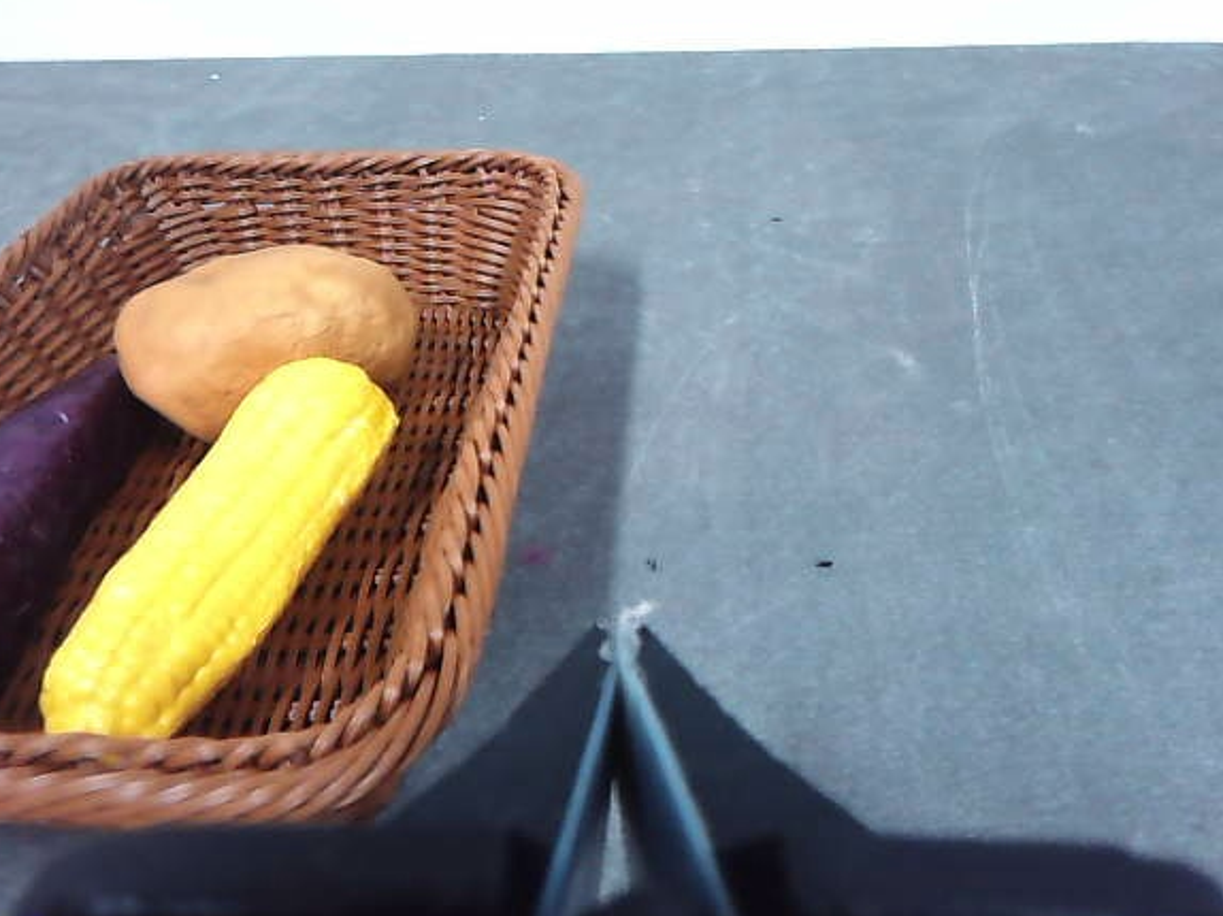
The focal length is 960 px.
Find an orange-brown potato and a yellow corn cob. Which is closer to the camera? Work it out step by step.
Orange-brown potato: at (263, 335), depth ≈ 28.6 cm
Yellow corn cob: at (231, 537), depth ≈ 23.4 cm
Compare the depths: 23.4 < 28.6
Closer to the camera: yellow corn cob
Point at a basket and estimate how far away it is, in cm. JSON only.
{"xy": [476, 484], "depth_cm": 22.8}
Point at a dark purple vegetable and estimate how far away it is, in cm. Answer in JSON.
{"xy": [7, 527], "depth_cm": 24.2}
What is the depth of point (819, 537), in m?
0.302
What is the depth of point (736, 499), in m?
0.316
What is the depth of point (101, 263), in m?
0.362
